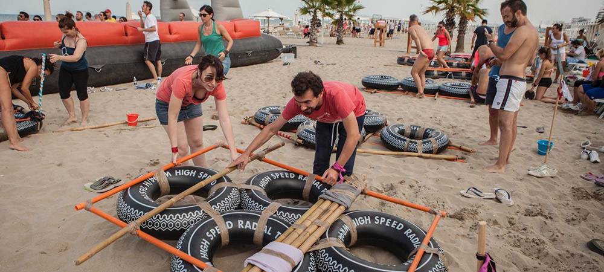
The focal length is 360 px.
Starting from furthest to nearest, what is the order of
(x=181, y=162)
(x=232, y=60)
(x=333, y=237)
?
(x=232, y=60)
(x=181, y=162)
(x=333, y=237)

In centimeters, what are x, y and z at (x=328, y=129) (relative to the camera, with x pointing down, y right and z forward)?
(-7, 25, 342)

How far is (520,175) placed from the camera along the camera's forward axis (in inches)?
174

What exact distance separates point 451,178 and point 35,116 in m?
5.89

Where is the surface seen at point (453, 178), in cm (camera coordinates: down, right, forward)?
(52, 184, 433)

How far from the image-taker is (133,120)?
586cm

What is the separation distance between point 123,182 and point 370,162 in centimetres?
302

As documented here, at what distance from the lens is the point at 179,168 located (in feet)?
11.4

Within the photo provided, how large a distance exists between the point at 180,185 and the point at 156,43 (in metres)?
6.45

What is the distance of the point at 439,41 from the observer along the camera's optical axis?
11398mm

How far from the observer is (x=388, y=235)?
2846mm

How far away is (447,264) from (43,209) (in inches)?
144

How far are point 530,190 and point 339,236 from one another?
2.70 metres

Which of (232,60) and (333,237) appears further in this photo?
(232,60)

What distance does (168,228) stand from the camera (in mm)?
2746

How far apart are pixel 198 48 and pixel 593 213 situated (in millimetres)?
5779

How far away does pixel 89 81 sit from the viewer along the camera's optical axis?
322 inches

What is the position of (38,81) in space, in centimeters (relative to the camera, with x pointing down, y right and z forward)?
(-112, -544, 734)

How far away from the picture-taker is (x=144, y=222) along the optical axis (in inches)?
107

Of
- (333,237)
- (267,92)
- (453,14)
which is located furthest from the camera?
(453,14)

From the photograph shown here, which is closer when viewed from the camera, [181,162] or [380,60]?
[181,162]

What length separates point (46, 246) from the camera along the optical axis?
2898 millimetres

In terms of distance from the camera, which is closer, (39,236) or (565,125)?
(39,236)
